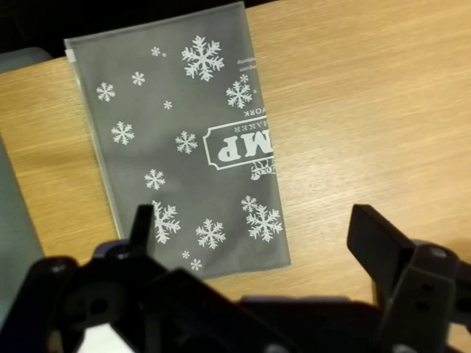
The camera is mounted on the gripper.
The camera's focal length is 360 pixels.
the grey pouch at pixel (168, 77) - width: 6.9 in
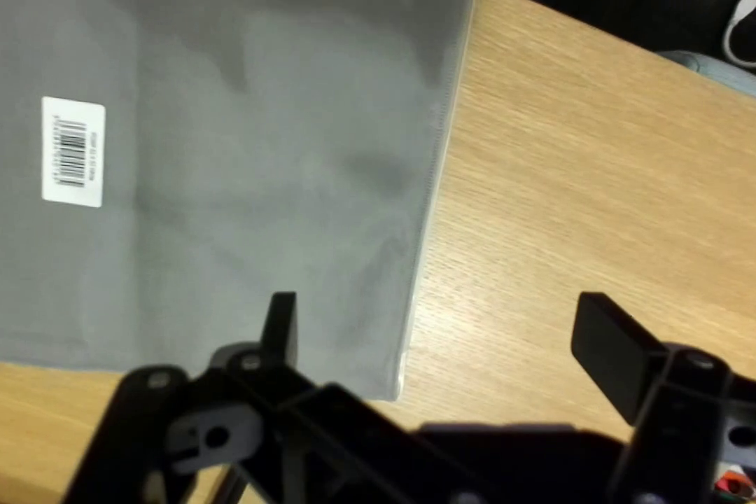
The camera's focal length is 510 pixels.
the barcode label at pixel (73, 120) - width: 1.3 in
